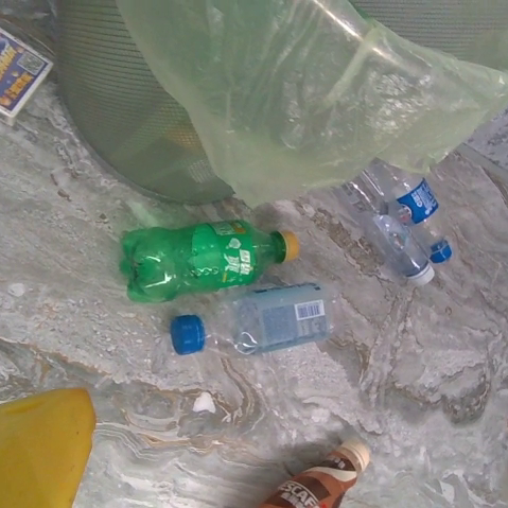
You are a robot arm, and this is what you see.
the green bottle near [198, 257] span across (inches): 2.3
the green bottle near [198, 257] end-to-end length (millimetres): 158
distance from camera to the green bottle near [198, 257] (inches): 13.2
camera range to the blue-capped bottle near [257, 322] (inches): 14.0
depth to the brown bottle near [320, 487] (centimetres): 37.8
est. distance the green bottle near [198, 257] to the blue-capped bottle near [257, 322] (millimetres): 75
